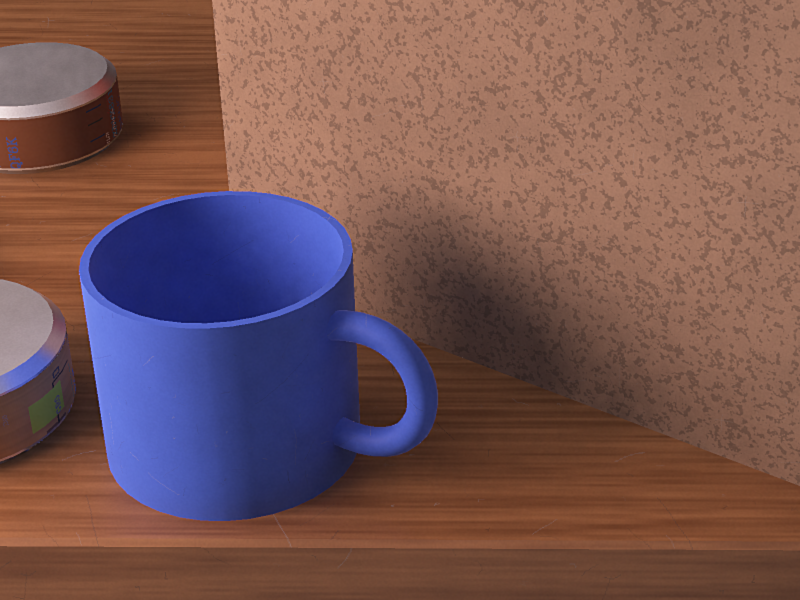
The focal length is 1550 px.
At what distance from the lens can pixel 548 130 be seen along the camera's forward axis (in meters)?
0.522

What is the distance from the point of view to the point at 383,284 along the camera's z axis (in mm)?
604

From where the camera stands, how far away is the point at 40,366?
54.0 centimetres

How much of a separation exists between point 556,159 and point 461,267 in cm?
6.8

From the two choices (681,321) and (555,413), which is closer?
(681,321)

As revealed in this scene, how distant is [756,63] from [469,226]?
5.34 inches

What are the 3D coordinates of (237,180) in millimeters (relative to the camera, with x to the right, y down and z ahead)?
(-66, -48, 628)

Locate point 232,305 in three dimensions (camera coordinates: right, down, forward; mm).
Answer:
(-62, 2, 574)

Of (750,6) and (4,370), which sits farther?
(4,370)

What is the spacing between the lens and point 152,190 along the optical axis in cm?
71.9

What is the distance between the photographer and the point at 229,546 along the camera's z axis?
508 millimetres

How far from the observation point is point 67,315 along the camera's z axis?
0.628 metres

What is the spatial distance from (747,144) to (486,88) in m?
0.096

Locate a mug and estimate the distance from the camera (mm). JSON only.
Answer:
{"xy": [243, 380], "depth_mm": 488}

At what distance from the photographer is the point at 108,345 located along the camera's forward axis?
1.628 feet

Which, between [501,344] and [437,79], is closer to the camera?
[437,79]

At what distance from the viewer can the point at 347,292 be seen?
0.508 m

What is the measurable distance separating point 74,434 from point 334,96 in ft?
0.511
